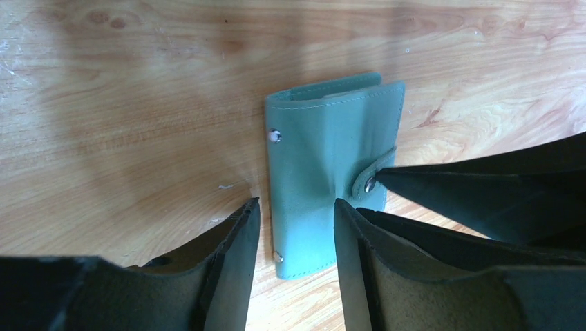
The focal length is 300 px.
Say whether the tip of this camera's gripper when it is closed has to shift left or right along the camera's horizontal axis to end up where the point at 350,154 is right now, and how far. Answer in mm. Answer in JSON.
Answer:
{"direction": "right", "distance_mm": 27}

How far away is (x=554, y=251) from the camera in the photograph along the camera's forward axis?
0.288ft

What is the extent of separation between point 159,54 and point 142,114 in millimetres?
22

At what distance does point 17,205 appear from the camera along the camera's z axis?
97 millimetres

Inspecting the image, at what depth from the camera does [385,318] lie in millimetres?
62

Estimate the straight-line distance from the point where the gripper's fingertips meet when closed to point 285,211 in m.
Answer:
0.006

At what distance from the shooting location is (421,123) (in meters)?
0.206

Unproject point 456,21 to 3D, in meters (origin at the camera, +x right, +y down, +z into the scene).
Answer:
(0.098, -0.091, 0.184)

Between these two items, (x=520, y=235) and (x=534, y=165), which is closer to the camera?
(x=534, y=165)

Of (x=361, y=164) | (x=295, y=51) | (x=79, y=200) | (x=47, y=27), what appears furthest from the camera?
(x=361, y=164)

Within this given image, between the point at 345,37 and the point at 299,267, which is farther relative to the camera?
the point at 299,267

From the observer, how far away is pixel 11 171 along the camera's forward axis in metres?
0.093

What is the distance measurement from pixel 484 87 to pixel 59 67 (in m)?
0.265

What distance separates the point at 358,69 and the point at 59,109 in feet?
0.419

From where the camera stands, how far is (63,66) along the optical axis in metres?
0.090

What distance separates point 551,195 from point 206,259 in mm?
123

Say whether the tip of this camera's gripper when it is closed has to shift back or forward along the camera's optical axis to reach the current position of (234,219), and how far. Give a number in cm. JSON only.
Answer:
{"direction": "back", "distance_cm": 4.0}

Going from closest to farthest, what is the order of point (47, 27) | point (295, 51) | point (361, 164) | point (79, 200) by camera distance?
point (47, 27) < point (79, 200) < point (295, 51) < point (361, 164)

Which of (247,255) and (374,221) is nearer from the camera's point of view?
(247,255)

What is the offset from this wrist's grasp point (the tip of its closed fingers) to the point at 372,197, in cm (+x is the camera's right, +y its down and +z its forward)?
(4.4, 0.0, 2.5)

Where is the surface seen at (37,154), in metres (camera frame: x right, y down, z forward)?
(-0.083, -0.005, 0.094)

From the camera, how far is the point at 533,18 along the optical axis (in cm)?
23.6

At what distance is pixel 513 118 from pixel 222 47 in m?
0.296

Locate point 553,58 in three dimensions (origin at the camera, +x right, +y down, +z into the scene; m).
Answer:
(0.247, -0.107, 0.286)

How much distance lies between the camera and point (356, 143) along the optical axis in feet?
0.493

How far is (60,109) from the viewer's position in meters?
0.093
